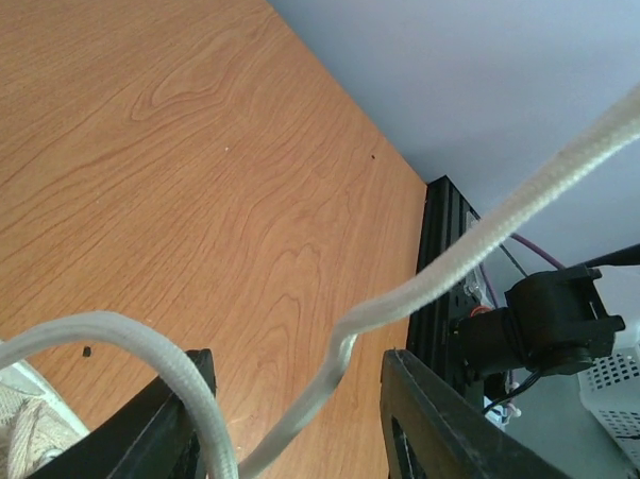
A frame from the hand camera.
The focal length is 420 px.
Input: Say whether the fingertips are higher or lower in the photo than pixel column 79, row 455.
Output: higher
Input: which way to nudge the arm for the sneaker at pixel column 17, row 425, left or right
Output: left
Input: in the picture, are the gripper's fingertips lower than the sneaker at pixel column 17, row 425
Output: no
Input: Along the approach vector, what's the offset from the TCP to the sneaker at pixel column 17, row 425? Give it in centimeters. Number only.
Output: 2.8
